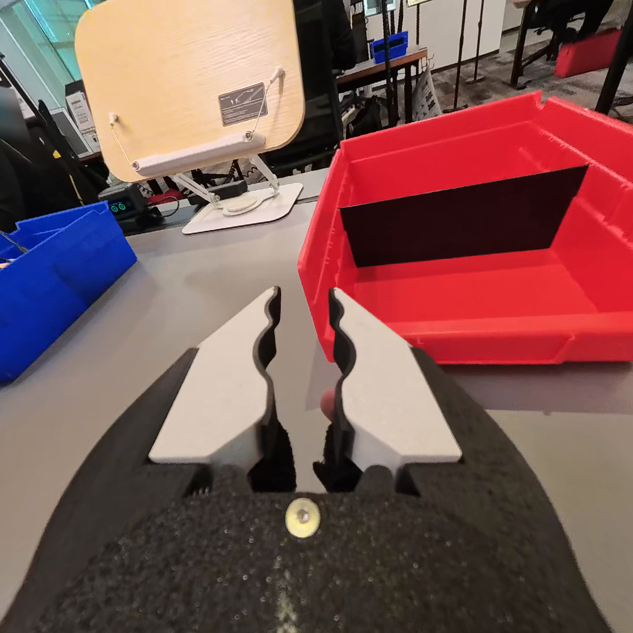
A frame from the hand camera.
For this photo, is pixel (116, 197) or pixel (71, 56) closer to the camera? Pixel (116, 197) is closer to the camera.
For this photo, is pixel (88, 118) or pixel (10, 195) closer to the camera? Pixel (10, 195) is closer to the camera.
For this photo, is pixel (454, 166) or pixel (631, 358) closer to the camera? Pixel (631, 358) is closer to the camera.
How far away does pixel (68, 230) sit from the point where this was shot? That's 39.0 centimeters.
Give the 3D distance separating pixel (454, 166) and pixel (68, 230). My estimate is 52.0 centimeters.
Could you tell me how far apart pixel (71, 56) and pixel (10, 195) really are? Close to 633.0 centimeters.
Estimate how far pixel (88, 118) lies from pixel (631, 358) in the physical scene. About 405.5 centimeters apart.
